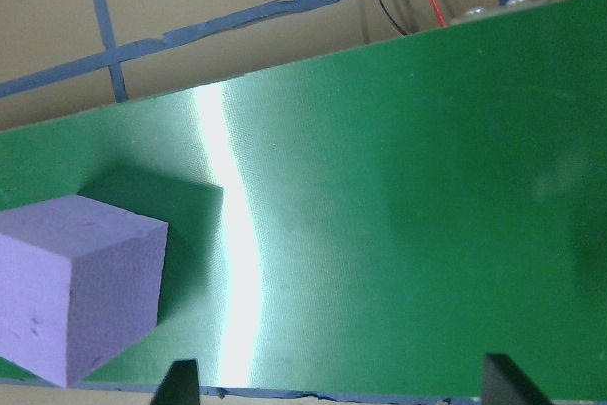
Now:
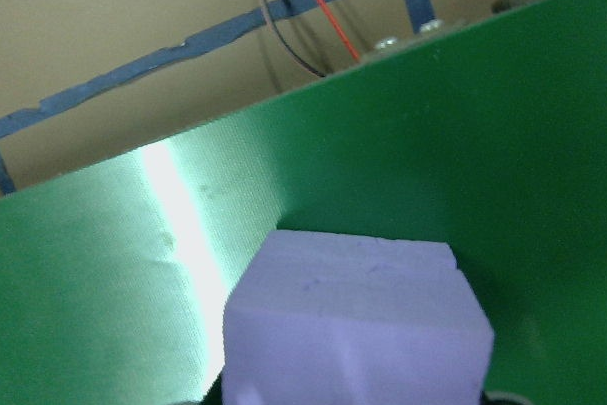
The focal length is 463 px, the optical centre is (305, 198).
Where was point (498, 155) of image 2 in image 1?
[556, 115]
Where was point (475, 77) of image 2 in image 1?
[547, 45]
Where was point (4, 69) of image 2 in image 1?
[139, 2]
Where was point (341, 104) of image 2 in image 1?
[428, 54]
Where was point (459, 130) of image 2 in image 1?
[526, 89]
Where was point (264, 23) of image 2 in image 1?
out of view
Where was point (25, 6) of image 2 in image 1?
out of view
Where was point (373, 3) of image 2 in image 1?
out of view
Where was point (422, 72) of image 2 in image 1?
[502, 35]
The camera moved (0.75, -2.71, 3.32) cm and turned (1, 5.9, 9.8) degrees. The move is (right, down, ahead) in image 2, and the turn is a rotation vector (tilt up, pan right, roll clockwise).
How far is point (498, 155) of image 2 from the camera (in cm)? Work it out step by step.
Same point in image 1: (556, 115)
Lens distortion: small
Corrected for the turn = (556, 115) rotated by (-1, -5.9, -9.8) degrees = (481, 91)
Disparity in y = 91 - 155 = -64 px
Pixels from centre = 91 - 198 = -107 px
Depth = (focal length * move down - pixels from centre * move ahead) / disparity = (463 * (-2.71) - (-107) * 3.32) / (-64) = (-1254.73 - (-355.24)) / (-64) = -899.49 / (-64) = 14.1 cm
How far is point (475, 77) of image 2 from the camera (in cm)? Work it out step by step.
Same point in image 1: (547, 45)
Lens distortion: small
Corrected for the turn = (547, 45) rotated by (-1, -5.9, -9.8) degrees = (461, 27)
Disparity in y = 27 - 77 = -50 px
Pixels from centre = 27 - 198 = -171 px
Depth = (focal length * move down - pixels from centre * move ahead) / disparity = (463 * (-2.71) - (-171) * 3.32) / (-50) = (-1254.73 - (-567.72)) / (-50) = -687.01 / (-50) = 13.7 cm
